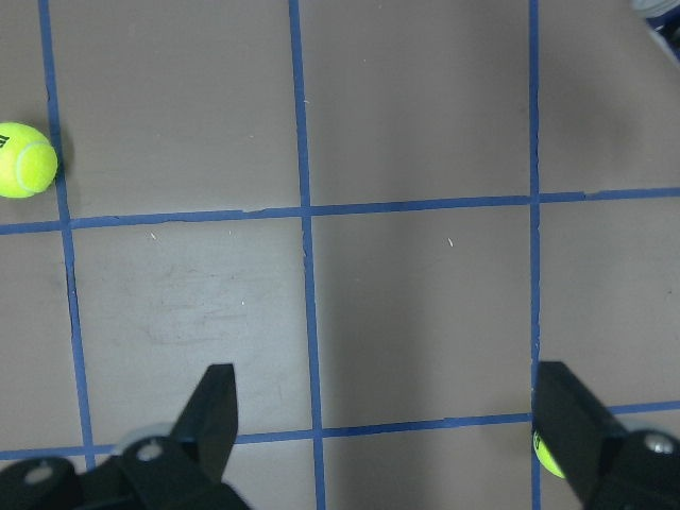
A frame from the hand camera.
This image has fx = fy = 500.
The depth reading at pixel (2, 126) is 438 mm.
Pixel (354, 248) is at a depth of 513 mm.
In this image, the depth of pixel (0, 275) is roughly 493 mm.
